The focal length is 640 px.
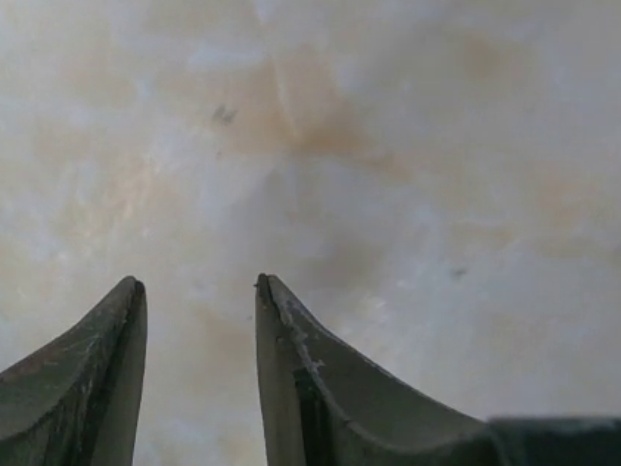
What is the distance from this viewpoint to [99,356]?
0.09 meters

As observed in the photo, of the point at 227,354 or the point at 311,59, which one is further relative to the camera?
the point at 227,354

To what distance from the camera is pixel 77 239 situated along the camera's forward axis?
0.21 metres

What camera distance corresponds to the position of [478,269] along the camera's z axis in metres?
0.20

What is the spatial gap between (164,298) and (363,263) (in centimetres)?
6.6

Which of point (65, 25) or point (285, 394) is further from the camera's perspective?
point (65, 25)

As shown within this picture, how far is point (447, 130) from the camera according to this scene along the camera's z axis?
19.5 cm

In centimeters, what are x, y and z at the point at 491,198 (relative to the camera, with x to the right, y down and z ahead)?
(5.3, -1.1, 20.0)

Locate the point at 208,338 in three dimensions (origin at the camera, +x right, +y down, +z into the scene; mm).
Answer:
(-35, 35, 213)

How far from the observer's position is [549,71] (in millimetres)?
190

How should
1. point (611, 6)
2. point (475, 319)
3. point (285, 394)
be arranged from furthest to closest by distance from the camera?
1. point (475, 319)
2. point (611, 6)
3. point (285, 394)

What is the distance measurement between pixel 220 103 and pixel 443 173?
2.78 inches

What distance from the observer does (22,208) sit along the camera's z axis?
204mm

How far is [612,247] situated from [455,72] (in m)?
0.07

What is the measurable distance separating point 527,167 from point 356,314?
0.223ft

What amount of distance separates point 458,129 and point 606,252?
0.189ft

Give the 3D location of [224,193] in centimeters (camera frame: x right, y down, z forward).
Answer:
(-2.8, -1.3, 20.1)

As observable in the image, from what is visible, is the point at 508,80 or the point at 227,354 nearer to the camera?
the point at 508,80

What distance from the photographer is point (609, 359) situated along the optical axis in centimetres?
21.1

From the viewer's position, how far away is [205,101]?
7.65 inches

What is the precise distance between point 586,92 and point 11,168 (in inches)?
7.03

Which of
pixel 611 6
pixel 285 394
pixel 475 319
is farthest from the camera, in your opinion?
pixel 475 319

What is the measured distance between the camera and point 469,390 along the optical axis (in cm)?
21.5
